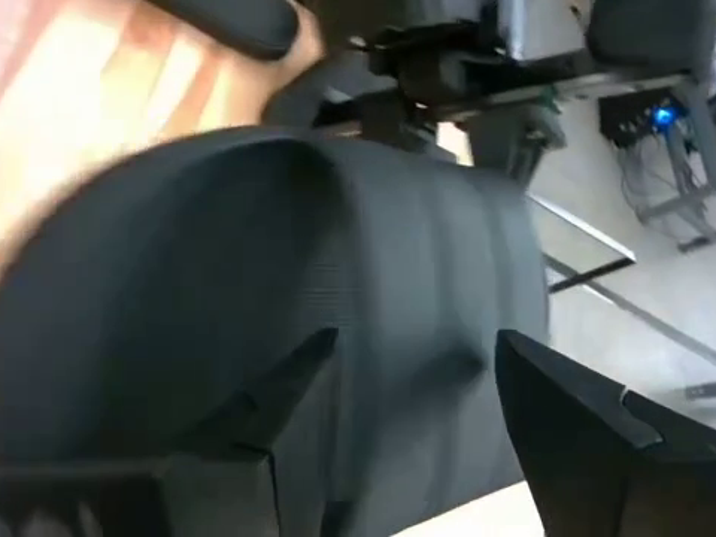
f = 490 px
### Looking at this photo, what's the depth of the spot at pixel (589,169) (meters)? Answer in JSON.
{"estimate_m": 2.932}

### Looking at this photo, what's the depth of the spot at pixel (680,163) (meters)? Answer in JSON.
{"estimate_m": 3.111}

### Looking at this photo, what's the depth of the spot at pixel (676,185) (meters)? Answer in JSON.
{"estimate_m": 3.163}

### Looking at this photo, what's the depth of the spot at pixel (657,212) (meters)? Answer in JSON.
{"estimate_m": 3.073}

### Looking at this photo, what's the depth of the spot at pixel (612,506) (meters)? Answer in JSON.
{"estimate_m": 0.062}

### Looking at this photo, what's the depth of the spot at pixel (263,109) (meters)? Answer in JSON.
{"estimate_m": 0.494}

